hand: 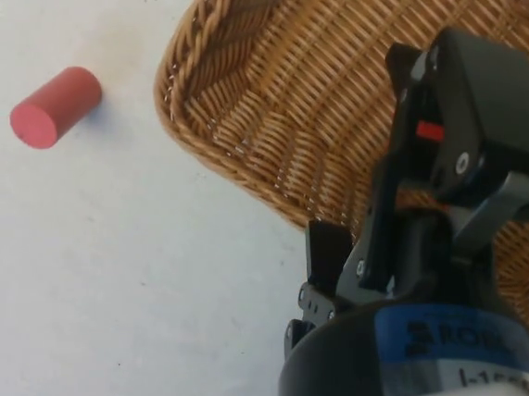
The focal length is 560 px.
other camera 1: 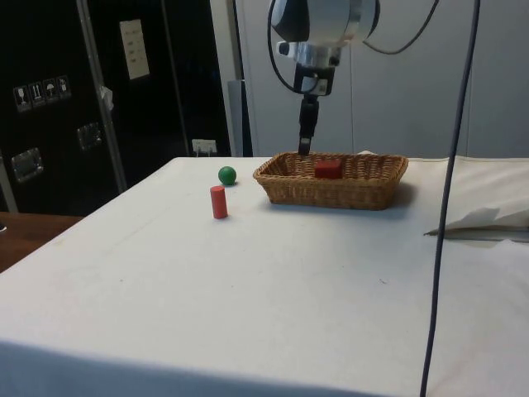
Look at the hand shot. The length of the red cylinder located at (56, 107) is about 63 mm.
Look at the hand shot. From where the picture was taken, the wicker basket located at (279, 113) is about 344 mm away.
